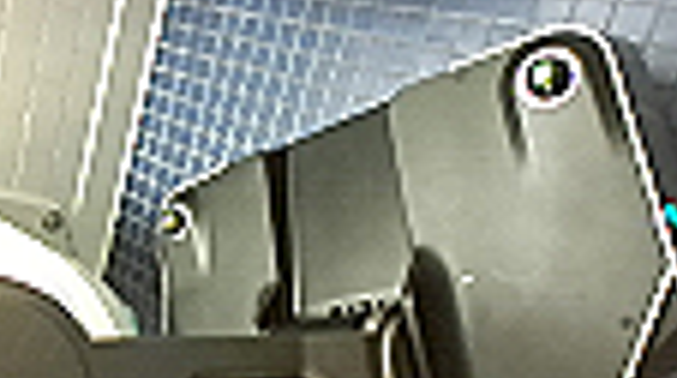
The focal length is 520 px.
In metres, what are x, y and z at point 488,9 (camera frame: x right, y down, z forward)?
(0.227, -0.272, 0.827)

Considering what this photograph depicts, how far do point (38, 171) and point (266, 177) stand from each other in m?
0.706

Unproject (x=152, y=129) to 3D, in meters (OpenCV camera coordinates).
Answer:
(-0.444, -0.142, 1.235)

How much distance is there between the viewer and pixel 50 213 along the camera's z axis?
1165mm

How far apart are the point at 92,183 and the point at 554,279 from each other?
3.595 ft

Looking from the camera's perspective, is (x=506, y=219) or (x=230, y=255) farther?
(x=230, y=255)

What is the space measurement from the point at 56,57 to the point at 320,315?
0.853 metres

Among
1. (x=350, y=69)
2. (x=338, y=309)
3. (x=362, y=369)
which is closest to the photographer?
(x=362, y=369)

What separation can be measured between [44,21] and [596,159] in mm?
1060

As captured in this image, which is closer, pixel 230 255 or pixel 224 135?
pixel 230 255

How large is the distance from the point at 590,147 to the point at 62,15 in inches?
41.55

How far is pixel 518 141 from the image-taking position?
1.715 ft

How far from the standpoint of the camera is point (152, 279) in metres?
1.209

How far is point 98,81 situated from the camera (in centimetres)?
119.3

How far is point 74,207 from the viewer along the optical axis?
4.025ft

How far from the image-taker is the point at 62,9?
108.4 centimetres

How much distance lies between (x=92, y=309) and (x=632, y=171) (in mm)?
660

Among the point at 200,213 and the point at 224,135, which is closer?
the point at 200,213

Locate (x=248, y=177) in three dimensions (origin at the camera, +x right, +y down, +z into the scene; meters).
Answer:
(-0.126, -0.016, 0.728)

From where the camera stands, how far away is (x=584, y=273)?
47.7cm

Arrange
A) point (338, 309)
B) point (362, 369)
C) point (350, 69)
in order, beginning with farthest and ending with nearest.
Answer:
point (350, 69)
point (338, 309)
point (362, 369)

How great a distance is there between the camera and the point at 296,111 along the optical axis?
1008 mm

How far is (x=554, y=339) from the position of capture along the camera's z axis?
18.96 inches
